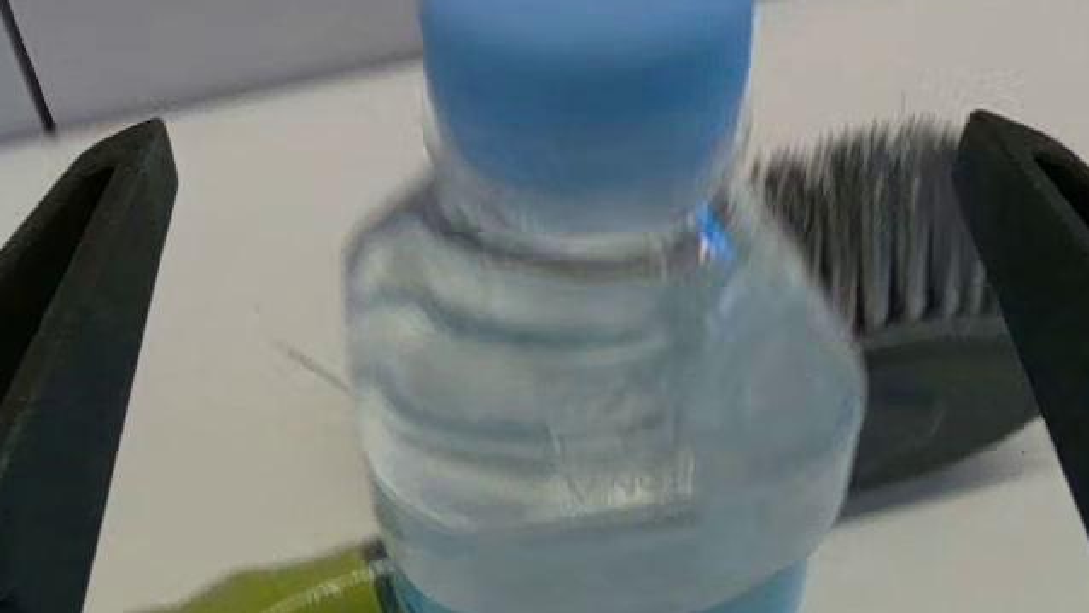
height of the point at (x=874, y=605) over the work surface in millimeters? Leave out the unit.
0

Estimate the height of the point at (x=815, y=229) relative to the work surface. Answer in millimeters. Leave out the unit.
49

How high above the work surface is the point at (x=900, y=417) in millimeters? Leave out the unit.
31

